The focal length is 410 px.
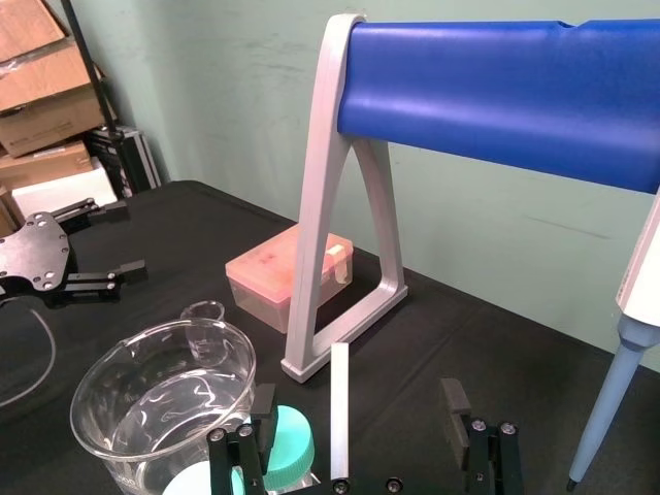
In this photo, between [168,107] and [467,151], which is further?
[168,107]

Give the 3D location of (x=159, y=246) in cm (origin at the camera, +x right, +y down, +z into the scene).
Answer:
(-24.6, -1.0, 57.1)

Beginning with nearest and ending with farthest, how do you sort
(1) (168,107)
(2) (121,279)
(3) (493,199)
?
1. (2) (121,279)
2. (3) (493,199)
3. (1) (168,107)

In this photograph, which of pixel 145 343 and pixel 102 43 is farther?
pixel 102 43

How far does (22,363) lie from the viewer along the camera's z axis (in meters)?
0.397

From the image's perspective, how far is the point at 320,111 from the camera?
0.275 meters

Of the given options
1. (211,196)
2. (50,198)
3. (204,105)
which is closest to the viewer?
(211,196)

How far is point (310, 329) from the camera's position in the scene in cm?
33.4

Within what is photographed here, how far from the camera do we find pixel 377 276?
0.479 meters

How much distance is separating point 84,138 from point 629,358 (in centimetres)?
186.2

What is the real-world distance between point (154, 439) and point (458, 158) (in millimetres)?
598

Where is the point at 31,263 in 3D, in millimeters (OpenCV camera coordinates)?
(-234, 7, 311)

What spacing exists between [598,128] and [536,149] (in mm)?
27

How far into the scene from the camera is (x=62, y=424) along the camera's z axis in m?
0.334

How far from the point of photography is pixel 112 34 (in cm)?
135.6

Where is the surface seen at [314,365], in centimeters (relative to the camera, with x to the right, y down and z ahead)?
(-1.7, 9.7, 35.2)

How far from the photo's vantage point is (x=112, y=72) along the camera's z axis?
58.98 inches

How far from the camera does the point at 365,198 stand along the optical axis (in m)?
0.859

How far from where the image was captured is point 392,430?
31.3cm

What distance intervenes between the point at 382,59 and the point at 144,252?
0.445m

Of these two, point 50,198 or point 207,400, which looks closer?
point 207,400

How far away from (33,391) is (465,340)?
40.1 cm

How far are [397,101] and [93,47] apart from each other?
1.733 m
